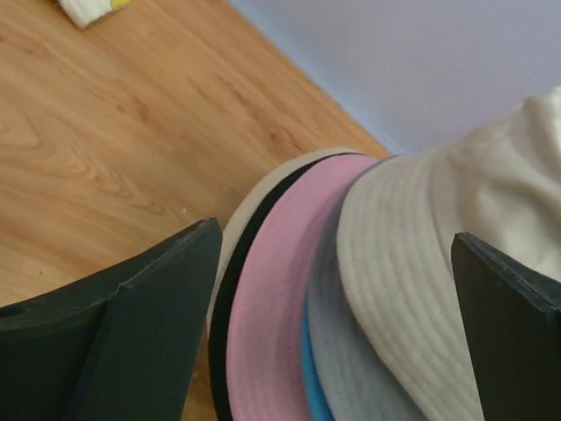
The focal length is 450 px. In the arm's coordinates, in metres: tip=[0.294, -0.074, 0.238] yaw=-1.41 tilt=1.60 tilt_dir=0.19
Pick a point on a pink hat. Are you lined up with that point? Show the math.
Pink hat: at (273, 420)
Where the gripper would land if lowered vertically: (56, 386)
Gap right in the picture ≈ 0.087 m
Gap up in the picture ≈ -0.017 m
Picture right, in the arm's axes = (cos(yaw), sin(yaw)) = (cos(-1.41), sin(-1.41)) = (0.160, -0.987)
Picture up, in the arm's axes = (-sin(yaw), cos(yaw)) = (0.987, 0.160)
Move = gap right × picture right + gap up × picture up = 0.087 × (0.160, -0.987) + (-0.017) × (0.987, 0.160) = (-0.003, -0.089) m
Target = tip + move = (0.294, -0.074) + (-0.003, -0.089) = (0.291, -0.163) m
Distance to move = √((-0.003)² + (-0.089)²) = 0.089 m
Lined up (within 0.02 m)? 0.089 ≥ 0.02, so no
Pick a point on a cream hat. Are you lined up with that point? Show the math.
Cream hat: at (555, 183)
Where the gripper would land if lowered vertically: (56, 386)
Gap right in the picture ≈ 0.086 m
Gap up in the picture ≈ 0.050 m
Picture right, in the arm's axes = (cos(yaw), sin(yaw)) = (cos(-1.41), sin(-1.41)) = (0.160, -0.987)
Picture up, in the arm's axes = (-sin(yaw), cos(yaw)) = (0.987, 0.160)
Move = gap right × picture right + gap up × picture up = 0.086 × (0.160, -0.987) + 0.050 × (0.987, 0.160) = (0.063, -0.077) m
Target = tip + move = (0.294, -0.074) + (0.063, -0.077) = (0.357, -0.151) m
Distance to move = √(0.063² + (-0.077)²) = 0.099 m
Lined up (within 0.02 m)? 0.099 ≥ 0.02, so no
